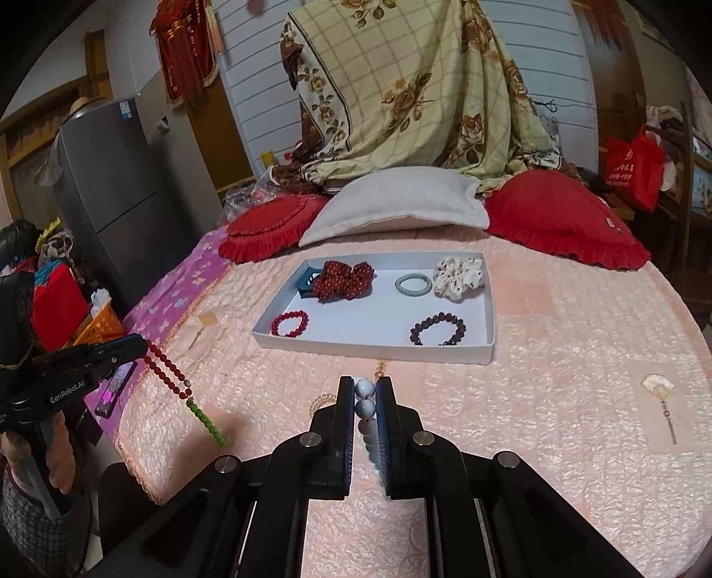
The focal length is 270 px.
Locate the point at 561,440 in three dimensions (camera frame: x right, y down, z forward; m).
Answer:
(0.201, 0.123, 0.196)

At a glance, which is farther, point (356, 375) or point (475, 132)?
point (475, 132)

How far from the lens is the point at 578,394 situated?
22.2 centimetres

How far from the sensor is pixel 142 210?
3.590 feet

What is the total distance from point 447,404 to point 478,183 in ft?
2.230

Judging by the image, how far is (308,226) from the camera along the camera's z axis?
2.149ft

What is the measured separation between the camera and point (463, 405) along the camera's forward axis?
0.263 metres

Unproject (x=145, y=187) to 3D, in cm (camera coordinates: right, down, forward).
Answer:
(-121.0, -73.2, 107.9)

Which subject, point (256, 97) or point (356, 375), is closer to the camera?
point (356, 375)

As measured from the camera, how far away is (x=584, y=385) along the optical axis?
0.741ft

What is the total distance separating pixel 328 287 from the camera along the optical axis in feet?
1.410

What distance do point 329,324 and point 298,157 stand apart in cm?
98.7

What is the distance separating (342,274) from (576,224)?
45.9 cm

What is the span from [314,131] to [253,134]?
0.459 metres

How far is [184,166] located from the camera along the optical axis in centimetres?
135.1

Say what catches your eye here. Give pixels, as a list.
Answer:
- white bead bracelet (366, 402)

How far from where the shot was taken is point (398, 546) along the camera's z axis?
17.1 centimetres

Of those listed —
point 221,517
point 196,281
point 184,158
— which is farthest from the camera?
point 184,158
